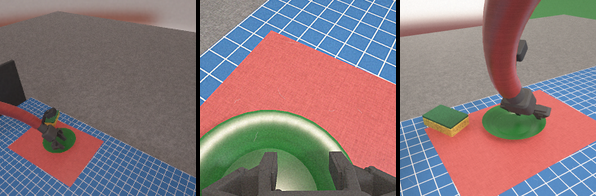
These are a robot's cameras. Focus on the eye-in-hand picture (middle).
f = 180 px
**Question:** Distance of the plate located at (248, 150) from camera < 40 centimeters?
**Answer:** yes

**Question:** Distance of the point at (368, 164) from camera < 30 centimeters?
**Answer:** yes

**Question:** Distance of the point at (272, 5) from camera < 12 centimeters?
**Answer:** no

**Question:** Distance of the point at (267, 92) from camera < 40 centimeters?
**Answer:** yes

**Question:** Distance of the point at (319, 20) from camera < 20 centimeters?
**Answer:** no

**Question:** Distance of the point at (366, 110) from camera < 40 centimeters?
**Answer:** yes

